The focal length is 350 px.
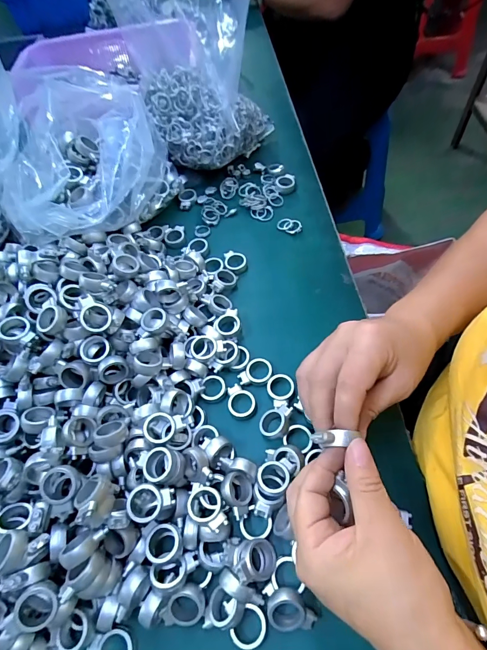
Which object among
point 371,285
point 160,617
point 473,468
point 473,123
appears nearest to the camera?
point 473,468

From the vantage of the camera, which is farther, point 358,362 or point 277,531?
point 277,531

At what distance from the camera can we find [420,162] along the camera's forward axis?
4.545 ft

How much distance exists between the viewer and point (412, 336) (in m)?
0.249

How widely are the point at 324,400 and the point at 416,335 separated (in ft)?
0.275

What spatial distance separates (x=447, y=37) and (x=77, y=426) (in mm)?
1930

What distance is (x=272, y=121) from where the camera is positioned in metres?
0.558

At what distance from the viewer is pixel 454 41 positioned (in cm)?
145.7

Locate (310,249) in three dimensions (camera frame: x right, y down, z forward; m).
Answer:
(0.081, -0.090, 0.427)

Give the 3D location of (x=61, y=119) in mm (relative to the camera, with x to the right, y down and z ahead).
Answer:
(-228, -256, 456)

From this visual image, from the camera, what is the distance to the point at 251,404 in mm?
326

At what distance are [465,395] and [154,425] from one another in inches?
9.29

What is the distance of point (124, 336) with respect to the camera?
1.080ft

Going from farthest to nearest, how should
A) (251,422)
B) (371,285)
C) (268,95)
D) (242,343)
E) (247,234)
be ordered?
(371,285), (268,95), (247,234), (242,343), (251,422)

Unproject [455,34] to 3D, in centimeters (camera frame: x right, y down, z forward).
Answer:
(85.5, -116.7, 143.0)

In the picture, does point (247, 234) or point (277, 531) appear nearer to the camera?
point (277, 531)

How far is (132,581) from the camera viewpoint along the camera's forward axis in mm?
248

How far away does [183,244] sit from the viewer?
454 millimetres

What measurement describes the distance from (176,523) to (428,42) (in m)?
1.887

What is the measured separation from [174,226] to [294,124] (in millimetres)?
275

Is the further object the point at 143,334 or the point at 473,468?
the point at 143,334

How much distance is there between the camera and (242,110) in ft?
1.534

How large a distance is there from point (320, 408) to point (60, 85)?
0.476 m
